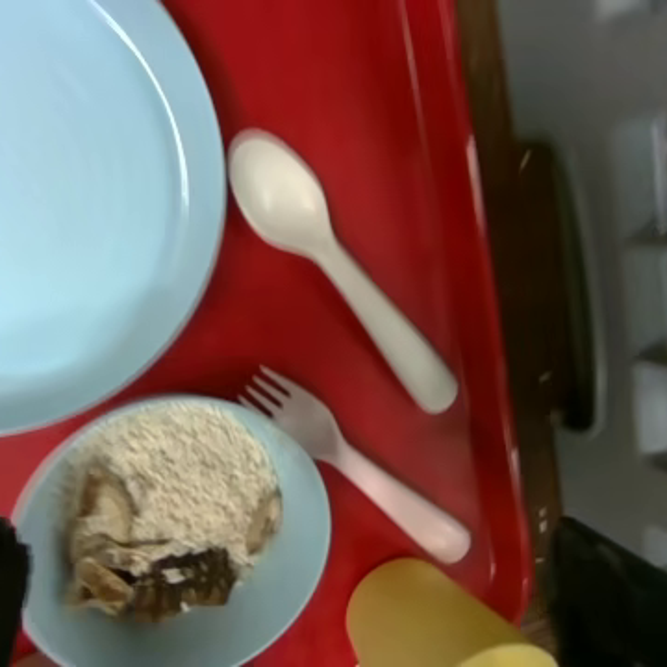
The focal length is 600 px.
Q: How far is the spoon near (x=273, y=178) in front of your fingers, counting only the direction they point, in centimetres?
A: Roughly 17.8 centimetres
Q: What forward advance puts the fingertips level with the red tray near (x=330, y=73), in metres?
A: Roughly 0.209 metres
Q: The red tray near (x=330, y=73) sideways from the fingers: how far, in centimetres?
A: Right 2.0 centimetres
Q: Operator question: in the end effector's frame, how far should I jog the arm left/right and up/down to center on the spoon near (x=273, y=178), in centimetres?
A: Left 0.4 centimetres and up 2.1 centimetres
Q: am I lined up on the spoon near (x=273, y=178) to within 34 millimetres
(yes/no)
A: Yes
